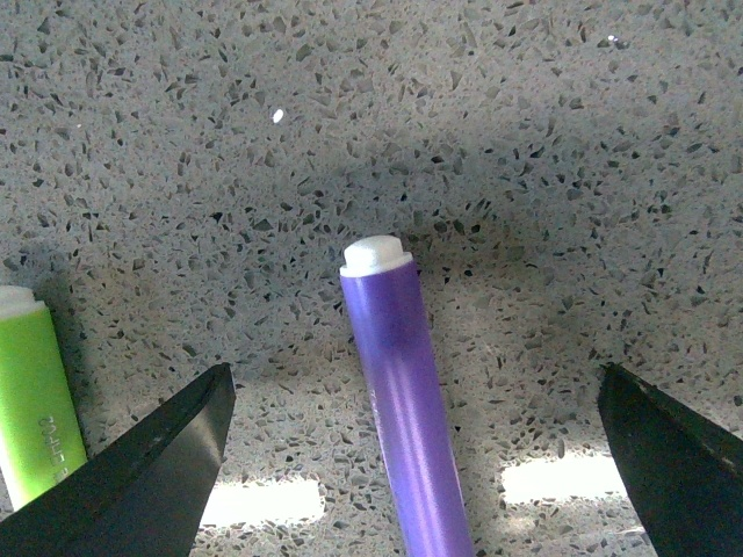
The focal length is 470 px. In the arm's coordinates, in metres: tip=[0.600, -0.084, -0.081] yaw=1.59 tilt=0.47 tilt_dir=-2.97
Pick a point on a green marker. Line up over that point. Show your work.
Green marker: pixel (42, 449)
Going straight down, the gripper lands at: (411, 382)
Offset right in the picture ≈ -0.080 m
Offset up in the picture ≈ -0.016 m
Picture right, in the arm's axes = (cos(yaw), sin(yaw)) = (cos(1.59), sin(1.59)) = (-0.019, 1.000)
Picture up, in the arm's axes = (-sin(yaw), cos(yaw)) = (-1.000, -0.019)
Move = offset right × picture right + offset up × picture up = -0.080 × (-0.019, 1.000) + (-0.016) × (-1.000, -0.019) = (0.018, -0.080) m
New position = tip + move = (0.600, -0.084) + (0.018, -0.080) = (0.618, -0.164) m
Length of the move = √(0.018² + (-0.080)²) = 0.082 m
Lined up before the move (within 0.02 m)? 0.082 ≥ 0.02, so no
